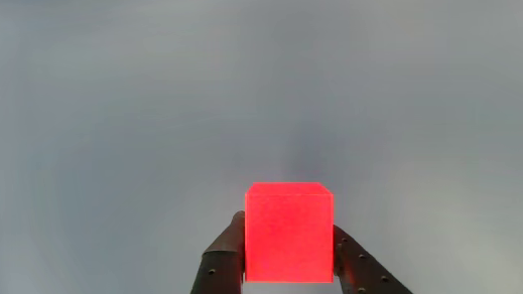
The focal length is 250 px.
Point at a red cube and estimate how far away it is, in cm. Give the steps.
Pixel: (287, 232)
Endpoints: (244, 232), (333, 232)
Size in pixels = 333 - 244 = 89 px
Actual size ~ 3.8 cm
Distance = focal length * actual size / size in pixels = 250 * 3.8 / 89 = 10.7 cm
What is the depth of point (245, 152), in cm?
19.4
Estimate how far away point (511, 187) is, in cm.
18.8
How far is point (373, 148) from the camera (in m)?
0.192
